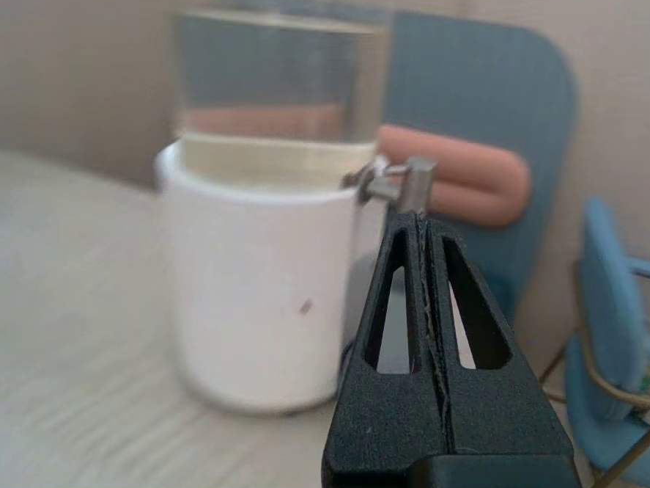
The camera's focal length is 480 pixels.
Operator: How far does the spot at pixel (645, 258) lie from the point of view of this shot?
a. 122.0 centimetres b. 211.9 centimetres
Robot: a. 122.0 centimetres
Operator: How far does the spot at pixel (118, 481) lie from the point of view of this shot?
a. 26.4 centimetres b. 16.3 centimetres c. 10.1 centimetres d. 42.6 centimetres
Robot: d. 42.6 centimetres
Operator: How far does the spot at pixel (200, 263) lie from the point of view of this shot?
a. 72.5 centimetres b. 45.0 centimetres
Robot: b. 45.0 centimetres
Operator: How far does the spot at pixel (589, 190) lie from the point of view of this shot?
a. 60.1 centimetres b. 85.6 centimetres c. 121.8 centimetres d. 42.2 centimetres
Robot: c. 121.8 centimetres
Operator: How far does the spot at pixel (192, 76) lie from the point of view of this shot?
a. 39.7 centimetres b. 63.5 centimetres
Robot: a. 39.7 centimetres
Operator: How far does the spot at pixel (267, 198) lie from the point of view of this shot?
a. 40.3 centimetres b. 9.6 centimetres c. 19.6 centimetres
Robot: a. 40.3 centimetres
